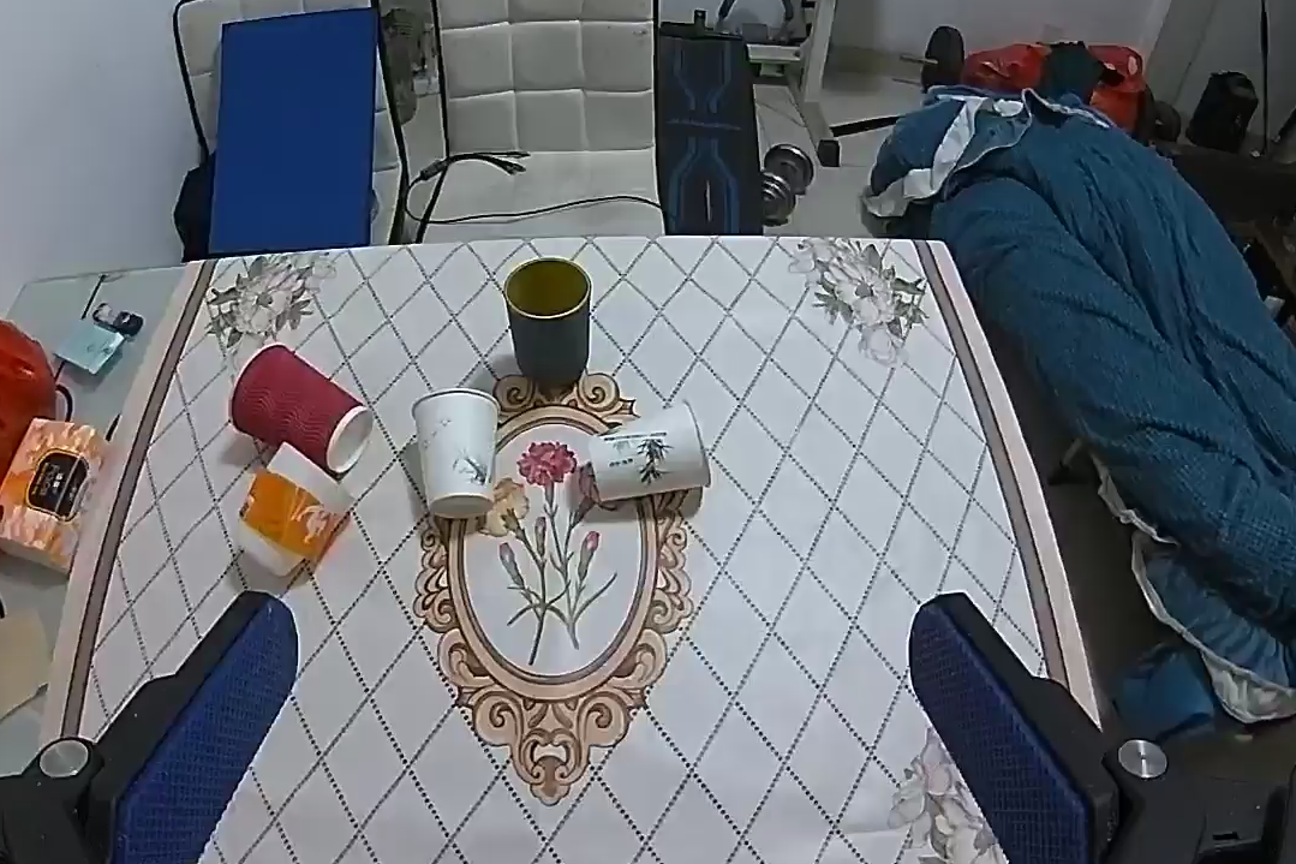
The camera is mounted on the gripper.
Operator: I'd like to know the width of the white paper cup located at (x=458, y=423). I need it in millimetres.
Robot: 60
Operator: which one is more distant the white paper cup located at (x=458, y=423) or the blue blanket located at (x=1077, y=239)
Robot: blue blanket
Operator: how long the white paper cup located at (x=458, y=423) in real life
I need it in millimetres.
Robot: 101
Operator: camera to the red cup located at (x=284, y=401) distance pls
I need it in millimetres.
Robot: 582
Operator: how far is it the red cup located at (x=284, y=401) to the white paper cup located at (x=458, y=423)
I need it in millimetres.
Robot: 153
